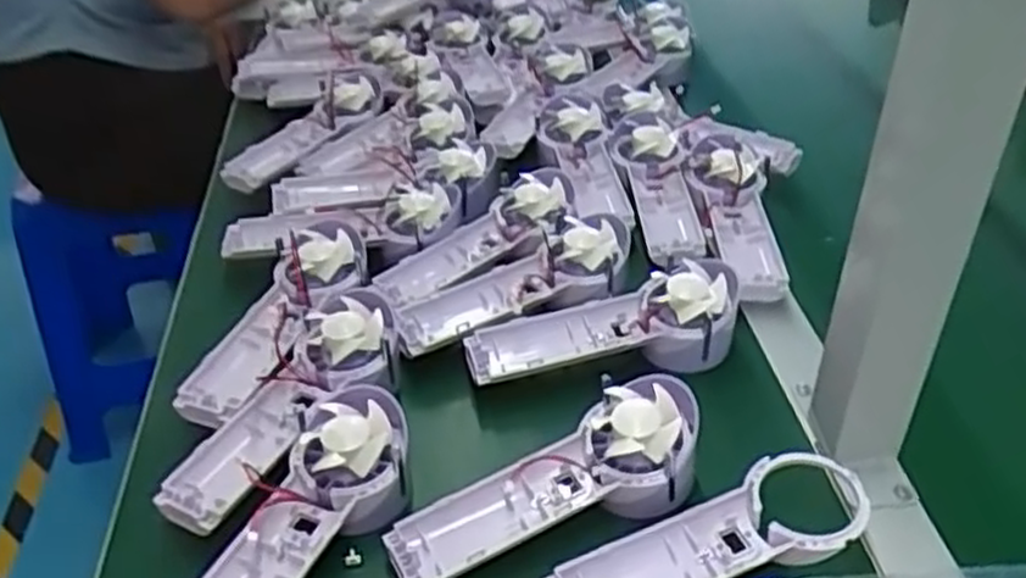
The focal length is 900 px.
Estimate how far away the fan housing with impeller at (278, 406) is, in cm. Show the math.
Edge pixels: (388, 302), (190, 532)
Physical span ≈ 17.5 cm
Span in the image = √((388 − 190)² + (532 − 302)²) = 303 px
Distance = focal length × physical span ÷ span in the image = 900 × 17.5 ÷ 303 = 52.0 cm
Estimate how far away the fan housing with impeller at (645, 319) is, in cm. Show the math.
Edge pixels: (463, 338), (735, 322)
Physical span ≈ 17.4 cm
Span in the image = √((735 − 463)² + (338 − 322)²) = 272 px
Distance = focal length × physical span ÷ span in the image = 900 × 17.4 ÷ 272 = 57.6 cm
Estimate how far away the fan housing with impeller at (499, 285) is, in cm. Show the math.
Edge pixels: (397, 317), (630, 243)
Physical span ≈ 16.4 cm
Span in the image = √((630 − 397)² + (317 − 243)²) = 244 px
Distance = focal length × physical span ÷ span in the image = 900 × 16.4 ÷ 244 = 60.5 cm
